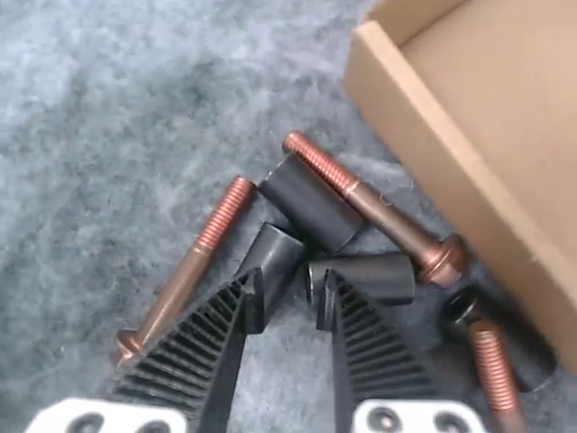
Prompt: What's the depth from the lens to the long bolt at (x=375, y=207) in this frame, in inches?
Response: 5.4 inches

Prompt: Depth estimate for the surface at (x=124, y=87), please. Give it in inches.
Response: 5.9 inches

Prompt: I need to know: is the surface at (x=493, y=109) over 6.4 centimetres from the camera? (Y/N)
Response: Y

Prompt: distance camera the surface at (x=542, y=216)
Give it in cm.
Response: 14.6 centimetres

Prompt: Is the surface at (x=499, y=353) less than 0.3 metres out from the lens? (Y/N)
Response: Y

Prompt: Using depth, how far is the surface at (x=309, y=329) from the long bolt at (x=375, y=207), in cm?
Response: 4.8 centimetres

